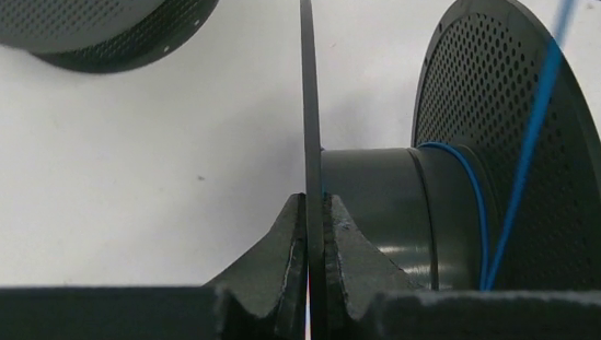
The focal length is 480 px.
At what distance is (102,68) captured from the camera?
0.35 meters

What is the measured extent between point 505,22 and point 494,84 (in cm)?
2.1

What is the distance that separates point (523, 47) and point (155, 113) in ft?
0.91

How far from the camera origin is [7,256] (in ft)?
1.19

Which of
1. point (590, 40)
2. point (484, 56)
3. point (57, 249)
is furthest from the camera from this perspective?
point (57, 249)

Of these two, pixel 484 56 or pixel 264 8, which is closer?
pixel 484 56

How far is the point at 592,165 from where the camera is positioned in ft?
0.38

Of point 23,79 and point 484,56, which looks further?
point 23,79

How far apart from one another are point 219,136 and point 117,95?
8.3cm

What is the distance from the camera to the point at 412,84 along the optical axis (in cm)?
33.4

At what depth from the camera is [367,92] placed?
33.8cm

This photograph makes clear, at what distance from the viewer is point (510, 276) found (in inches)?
5.94

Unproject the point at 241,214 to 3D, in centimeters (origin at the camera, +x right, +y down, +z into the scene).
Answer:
(-4.2, 3.2, 34.5)

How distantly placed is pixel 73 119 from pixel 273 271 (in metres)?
0.32

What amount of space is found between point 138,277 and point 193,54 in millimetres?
167

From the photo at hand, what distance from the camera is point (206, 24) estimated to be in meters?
0.35

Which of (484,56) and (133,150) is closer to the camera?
(484,56)

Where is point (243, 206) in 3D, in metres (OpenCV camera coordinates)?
(-0.040, 0.026, 0.345)

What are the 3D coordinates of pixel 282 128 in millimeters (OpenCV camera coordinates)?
(-12, -30, 343)

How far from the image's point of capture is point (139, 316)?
0.108 feet

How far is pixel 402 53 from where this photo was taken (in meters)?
0.34

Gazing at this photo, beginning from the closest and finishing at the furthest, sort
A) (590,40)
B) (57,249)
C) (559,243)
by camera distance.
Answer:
(559,243) < (590,40) < (57,249)

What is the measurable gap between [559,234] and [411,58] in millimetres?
230
